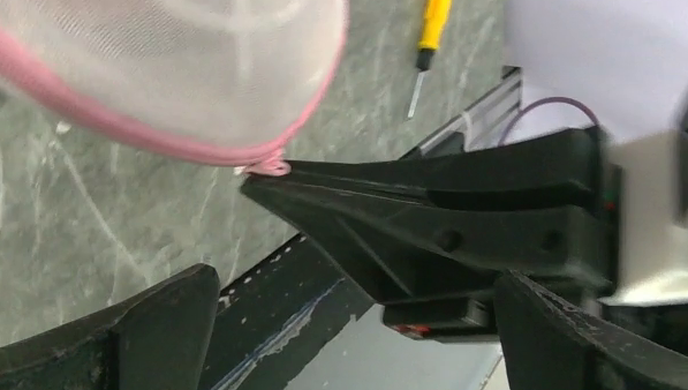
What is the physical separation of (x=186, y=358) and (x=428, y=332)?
0.365 ft

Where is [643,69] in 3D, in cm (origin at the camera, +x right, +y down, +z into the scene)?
(35.8, -14.9, 57.5)

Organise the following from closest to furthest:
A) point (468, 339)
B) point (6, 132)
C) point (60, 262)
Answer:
point (468, 339)
point (6, 132)
point (60, 262)

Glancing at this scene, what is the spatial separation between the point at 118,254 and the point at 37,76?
170mm

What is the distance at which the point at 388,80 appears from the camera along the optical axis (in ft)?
1.41

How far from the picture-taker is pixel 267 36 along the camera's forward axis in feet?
0.54

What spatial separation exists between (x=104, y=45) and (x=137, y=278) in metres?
0.18

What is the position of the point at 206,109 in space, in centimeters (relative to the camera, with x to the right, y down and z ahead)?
(-4.0, -2.5, 15.1)

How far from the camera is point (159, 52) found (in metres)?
0.14

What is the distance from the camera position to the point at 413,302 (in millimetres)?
204

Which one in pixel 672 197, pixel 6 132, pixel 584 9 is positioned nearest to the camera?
pixel 672 197

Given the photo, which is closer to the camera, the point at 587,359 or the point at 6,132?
the point at 587,359

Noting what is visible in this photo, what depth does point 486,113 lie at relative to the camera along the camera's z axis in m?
0.61

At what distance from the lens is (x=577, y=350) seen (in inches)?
3.31

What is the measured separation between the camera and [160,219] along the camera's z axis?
283 mm

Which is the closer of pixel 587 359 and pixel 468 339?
pixel 587 359

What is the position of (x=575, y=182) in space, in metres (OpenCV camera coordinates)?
(0.074, -0.004, 0.154)

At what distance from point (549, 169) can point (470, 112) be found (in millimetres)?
433

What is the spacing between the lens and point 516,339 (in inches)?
4.75

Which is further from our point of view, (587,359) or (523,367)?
(523,367)

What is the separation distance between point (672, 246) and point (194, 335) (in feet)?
0.46

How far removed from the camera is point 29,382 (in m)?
0.07

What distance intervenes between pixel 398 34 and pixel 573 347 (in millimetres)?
378
